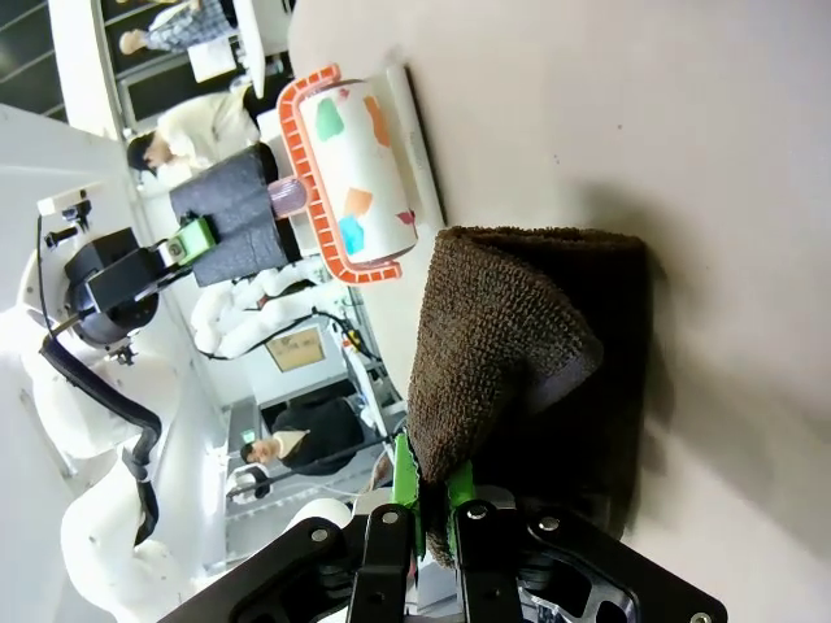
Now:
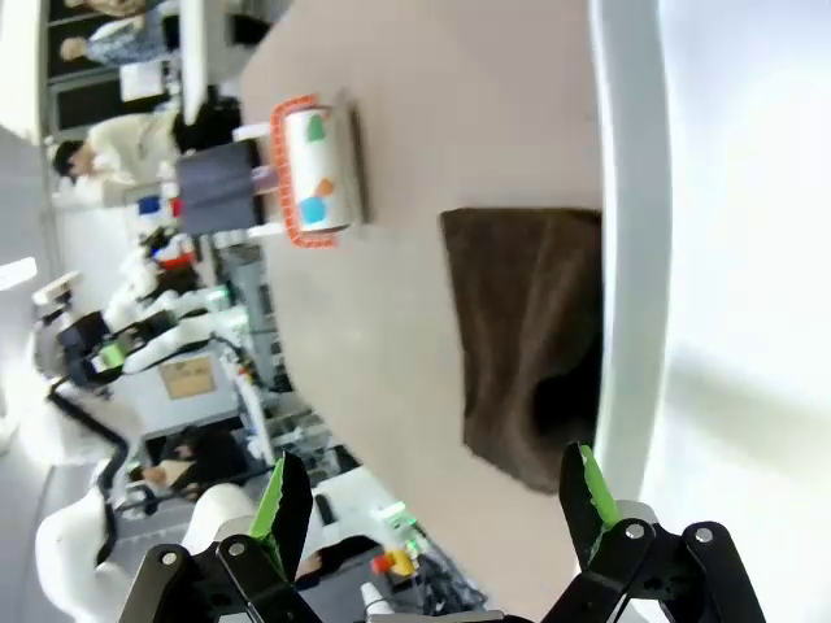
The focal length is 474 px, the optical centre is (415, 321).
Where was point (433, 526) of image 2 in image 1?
hidden
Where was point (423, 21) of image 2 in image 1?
out of view
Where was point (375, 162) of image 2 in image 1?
[447, 147]
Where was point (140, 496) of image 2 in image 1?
[251, 479]
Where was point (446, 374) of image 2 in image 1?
hidden
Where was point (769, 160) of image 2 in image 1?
out of view
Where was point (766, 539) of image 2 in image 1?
out of view
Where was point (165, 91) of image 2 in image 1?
[239, 65]
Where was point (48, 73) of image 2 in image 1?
[114, 68]
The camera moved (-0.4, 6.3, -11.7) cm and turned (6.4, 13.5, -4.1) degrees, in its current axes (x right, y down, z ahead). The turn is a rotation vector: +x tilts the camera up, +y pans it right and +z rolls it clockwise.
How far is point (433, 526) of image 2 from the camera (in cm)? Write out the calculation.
Same point in image 1: hidden, so can't triangulate
Depth by eye ≈ 46.0 cm
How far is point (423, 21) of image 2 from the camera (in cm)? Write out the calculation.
Same point in image 1: out of view, so can't triangulate
Depth by eye ≈ 26.7 cm
